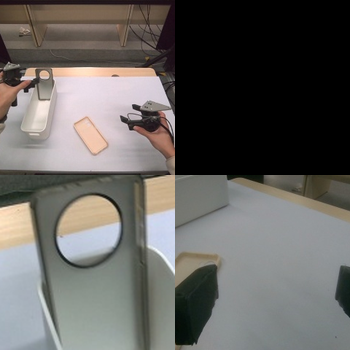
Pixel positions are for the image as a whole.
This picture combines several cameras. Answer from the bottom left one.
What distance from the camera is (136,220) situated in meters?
0.199

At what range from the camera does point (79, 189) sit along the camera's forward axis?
0.559 feet

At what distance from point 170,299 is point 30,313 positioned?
0.451 ft

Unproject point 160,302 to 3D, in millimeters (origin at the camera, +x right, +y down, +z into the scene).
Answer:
(56, 30, 220)

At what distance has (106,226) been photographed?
14.16 inches

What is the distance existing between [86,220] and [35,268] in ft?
0.406

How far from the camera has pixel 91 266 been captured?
19.7cm

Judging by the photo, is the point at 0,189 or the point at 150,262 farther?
the point at 0,189

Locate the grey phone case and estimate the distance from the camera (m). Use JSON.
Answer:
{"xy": [93, 282], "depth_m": 0.200}

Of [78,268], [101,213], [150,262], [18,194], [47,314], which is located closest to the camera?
[47,314]

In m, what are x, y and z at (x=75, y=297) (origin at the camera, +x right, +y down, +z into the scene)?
(-0.008, 0.024, 0.196)

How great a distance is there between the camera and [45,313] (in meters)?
0.170

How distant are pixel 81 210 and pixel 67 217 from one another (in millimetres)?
27

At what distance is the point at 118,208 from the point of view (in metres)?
0.191

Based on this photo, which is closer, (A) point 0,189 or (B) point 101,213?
(B) point 101,213

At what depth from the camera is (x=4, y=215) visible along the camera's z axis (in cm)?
38.7

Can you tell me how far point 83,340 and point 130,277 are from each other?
0.194 ft

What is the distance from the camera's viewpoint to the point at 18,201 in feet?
4.541
